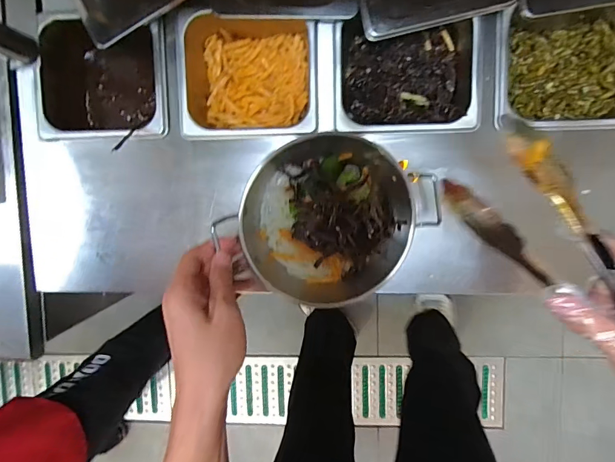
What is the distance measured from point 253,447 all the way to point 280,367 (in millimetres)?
248

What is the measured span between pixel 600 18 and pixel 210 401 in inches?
24.32

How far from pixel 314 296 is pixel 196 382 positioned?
0.177 metres

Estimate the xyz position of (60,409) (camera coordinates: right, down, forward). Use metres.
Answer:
(-0.466, 0.336, 0.730)

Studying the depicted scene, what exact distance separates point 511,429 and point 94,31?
1.521 metres

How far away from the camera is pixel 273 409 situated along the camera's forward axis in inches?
53.20

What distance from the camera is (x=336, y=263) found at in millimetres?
445

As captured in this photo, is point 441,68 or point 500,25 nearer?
point 500,25

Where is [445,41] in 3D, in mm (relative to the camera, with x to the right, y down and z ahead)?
(176, -242, 487)

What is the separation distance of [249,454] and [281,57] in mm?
1153

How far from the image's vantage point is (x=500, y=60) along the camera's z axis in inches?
17.53

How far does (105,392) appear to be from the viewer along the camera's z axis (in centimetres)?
80.5

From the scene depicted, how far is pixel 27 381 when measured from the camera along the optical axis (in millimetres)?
1465

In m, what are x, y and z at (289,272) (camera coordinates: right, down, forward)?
(-0.022, 0.049, 0.463)

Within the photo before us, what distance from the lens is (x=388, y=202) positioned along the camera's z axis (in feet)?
1.487

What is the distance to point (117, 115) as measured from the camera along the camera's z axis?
0.565 meters

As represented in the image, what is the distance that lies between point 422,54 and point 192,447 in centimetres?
50.6

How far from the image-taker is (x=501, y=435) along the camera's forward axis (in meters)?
1.282

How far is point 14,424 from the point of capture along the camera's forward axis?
0.693 meters

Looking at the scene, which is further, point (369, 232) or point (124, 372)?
point (124, 372)

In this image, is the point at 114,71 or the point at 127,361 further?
the point at 127,361

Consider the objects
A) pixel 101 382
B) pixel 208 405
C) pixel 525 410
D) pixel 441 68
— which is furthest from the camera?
pixel 525 410

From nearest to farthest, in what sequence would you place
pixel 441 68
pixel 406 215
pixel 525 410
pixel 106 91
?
pixel 406 215
pixel 441 68
pixel 106 91
pixel 525 410
